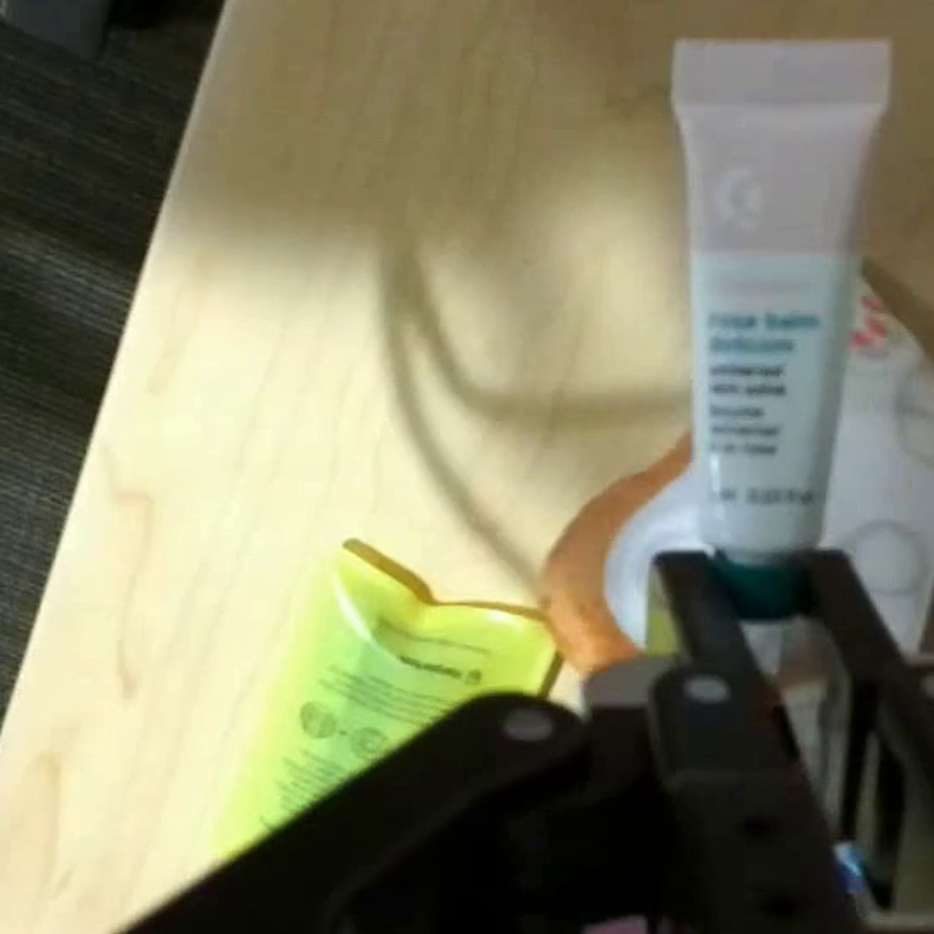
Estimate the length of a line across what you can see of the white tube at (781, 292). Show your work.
Physical size ≈ 6.1 cm
Opposite edges: (781, 42), (781, 557)
Size in the image = 557 - 42 = 515 px
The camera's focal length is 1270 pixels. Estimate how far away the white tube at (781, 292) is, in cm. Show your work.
Distance from the camera = focal length · physical size / size in the image = 1270 · 6.1 / 515 = 15.0 cm
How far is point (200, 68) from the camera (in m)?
1.019
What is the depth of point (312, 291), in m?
0.286
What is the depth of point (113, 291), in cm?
109.3
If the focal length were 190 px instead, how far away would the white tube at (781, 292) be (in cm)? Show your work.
Distance from the camera = focal length · physical size / size in the image = 190 · 6.1 / 515 = 2.3 cm
